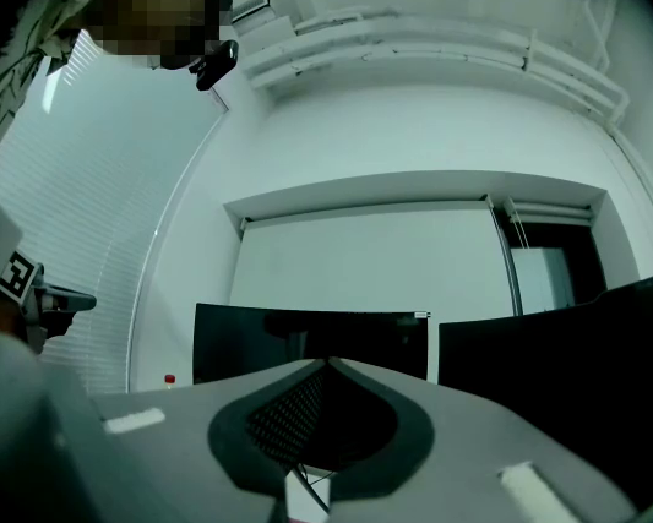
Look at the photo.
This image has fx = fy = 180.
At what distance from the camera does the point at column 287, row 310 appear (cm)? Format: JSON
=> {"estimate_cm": 39.0}
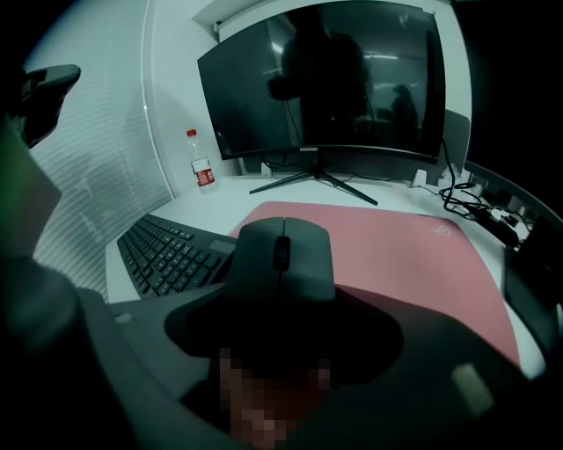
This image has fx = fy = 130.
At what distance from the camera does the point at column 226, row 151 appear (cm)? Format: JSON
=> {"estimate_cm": 39.5}
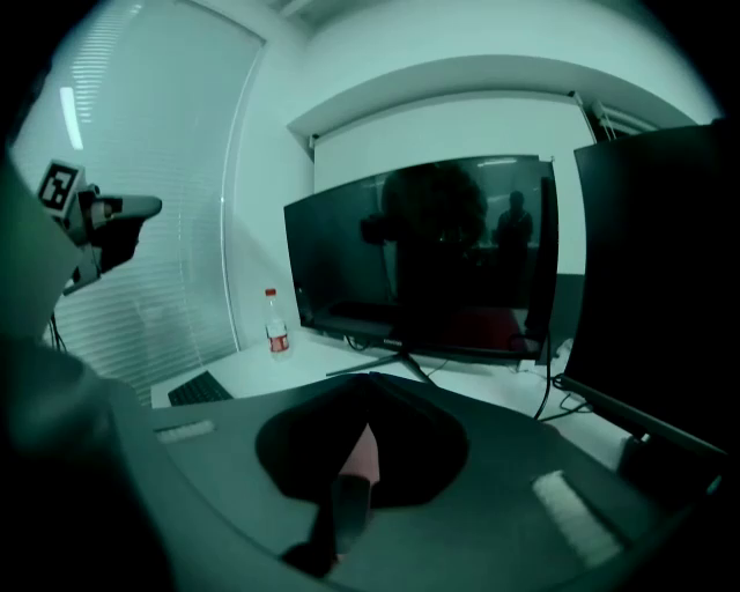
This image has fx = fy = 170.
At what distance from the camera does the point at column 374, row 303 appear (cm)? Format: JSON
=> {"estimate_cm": 37.7}
